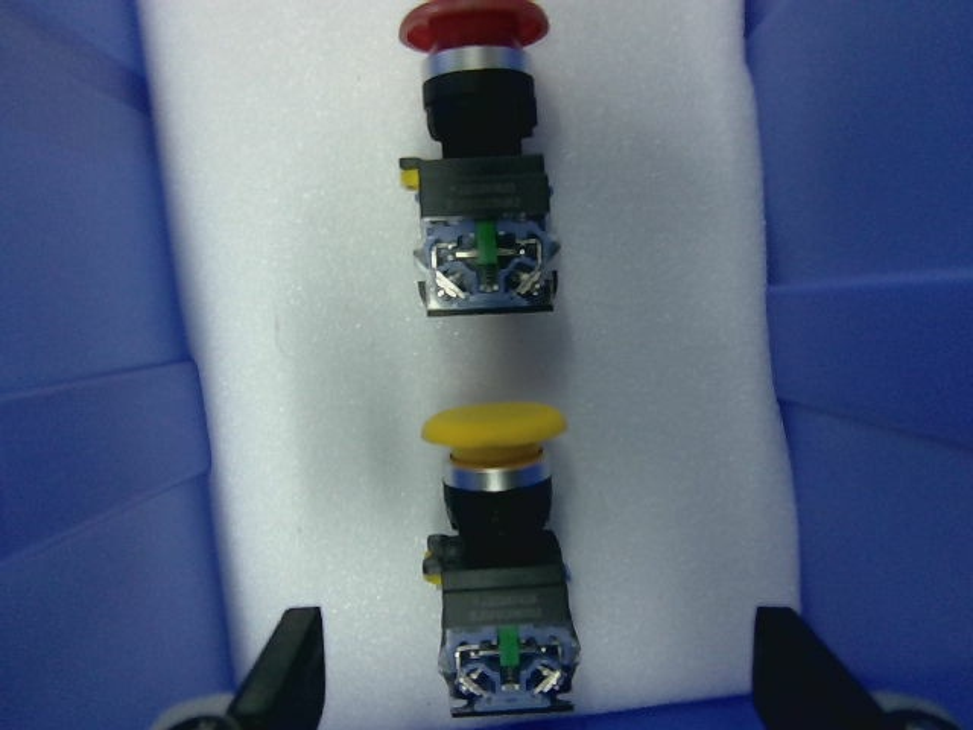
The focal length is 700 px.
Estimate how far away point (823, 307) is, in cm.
17.2
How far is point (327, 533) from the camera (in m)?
0.213
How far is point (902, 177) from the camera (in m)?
0.138
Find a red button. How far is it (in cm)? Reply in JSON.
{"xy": [441, 23], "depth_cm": 17.3}
